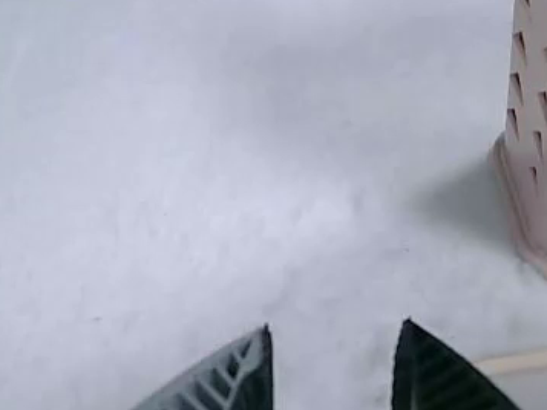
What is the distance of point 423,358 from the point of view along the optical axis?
0.120 m

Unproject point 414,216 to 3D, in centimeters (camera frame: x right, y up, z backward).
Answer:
(5.1, -0.4, -24.6)

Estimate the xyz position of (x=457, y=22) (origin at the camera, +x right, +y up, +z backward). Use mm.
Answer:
(82, 82, -307)

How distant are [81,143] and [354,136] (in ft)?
0.385

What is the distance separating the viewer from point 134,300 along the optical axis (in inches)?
9.68

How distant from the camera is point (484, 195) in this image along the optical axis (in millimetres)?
246

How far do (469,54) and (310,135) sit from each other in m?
0.079

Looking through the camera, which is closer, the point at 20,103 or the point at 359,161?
the point at 359,161

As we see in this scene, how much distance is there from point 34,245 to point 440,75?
176mm

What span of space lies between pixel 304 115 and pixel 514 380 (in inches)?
5.42

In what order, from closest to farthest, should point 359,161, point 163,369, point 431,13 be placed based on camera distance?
point 163,369 → point 359,161 → point 431,13

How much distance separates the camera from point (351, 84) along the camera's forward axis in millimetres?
294

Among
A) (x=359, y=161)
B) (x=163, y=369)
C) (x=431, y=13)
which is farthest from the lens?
(x=431, y=13)

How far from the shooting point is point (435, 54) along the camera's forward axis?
0.974 feet

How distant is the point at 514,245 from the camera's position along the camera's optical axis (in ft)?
0.755

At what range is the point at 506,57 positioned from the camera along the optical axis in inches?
11.32

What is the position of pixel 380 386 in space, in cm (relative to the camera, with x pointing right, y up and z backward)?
(3.3, -5.5, -20.9)

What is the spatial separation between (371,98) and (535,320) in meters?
0.117

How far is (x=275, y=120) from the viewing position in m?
0.290

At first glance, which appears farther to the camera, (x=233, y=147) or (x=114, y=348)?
(x=233, y=147)

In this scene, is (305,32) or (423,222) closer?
(423,222)

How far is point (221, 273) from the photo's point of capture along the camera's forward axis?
0.807 ft

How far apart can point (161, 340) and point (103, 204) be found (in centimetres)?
7.0
